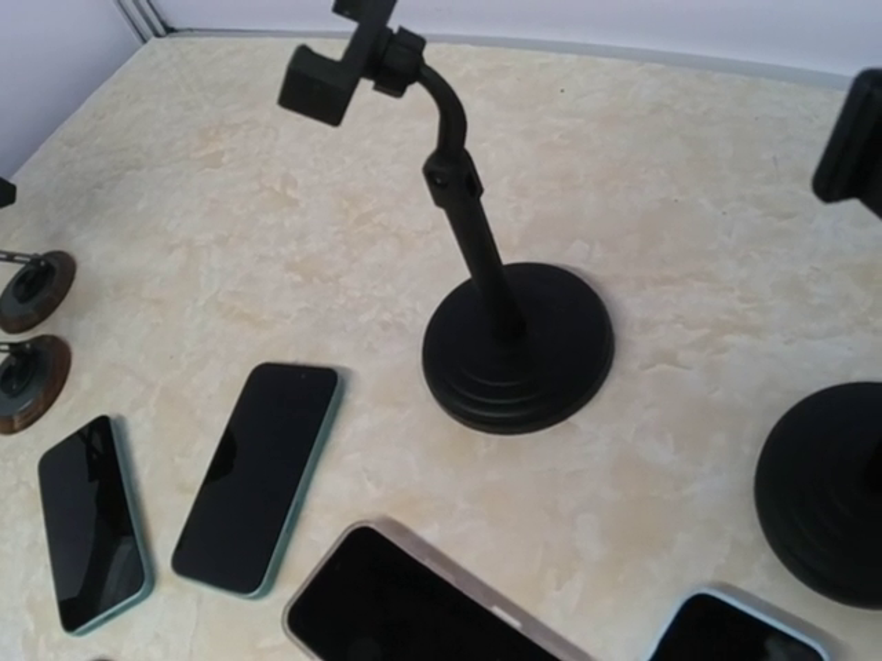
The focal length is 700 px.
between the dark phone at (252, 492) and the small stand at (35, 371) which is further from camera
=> The small stand
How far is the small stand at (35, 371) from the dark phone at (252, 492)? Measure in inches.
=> 10.0 inches
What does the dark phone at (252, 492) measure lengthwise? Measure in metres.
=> 0.143 metres
